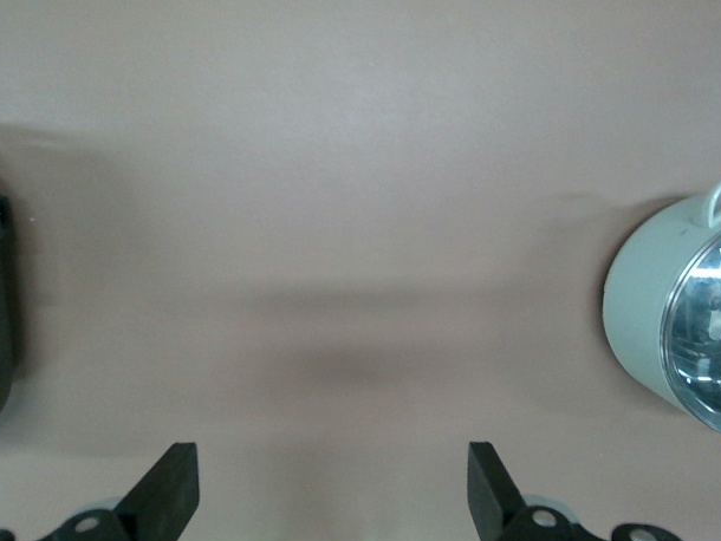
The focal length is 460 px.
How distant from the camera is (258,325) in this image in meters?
0.571

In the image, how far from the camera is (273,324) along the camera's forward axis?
0.570 m

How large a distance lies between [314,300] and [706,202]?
0.416 metres

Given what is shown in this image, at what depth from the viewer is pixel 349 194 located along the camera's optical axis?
0.538 m

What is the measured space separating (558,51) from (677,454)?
1.747 ft

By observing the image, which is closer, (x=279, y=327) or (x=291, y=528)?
(x=279, y=327)

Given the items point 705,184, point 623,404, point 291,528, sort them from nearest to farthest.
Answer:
point 705,184 < point 623,404 < point 291,528

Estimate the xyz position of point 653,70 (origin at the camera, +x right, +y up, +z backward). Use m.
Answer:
(0.327, 0.224, -0.510)

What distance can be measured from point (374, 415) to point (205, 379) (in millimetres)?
223

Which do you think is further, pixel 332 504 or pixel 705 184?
pixel 332 504

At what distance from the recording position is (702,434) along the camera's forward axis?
58.7cm

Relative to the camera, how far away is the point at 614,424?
0.587 metres

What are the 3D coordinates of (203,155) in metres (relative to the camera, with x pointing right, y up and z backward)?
(-0.182, 0.134, -0.535)

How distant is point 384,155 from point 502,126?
13.8cm

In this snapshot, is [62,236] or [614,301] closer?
[614,301]

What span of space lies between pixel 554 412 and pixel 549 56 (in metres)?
0.432

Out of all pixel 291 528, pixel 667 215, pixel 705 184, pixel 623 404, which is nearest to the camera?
pixel 667 215

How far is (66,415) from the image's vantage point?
600mm

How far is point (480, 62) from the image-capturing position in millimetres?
512

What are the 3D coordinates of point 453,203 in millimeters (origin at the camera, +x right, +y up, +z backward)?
(109, 78, -540)

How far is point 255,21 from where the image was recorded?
1.670ft

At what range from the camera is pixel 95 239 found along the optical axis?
55.7cm

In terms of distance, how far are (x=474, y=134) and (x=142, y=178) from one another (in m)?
0.392
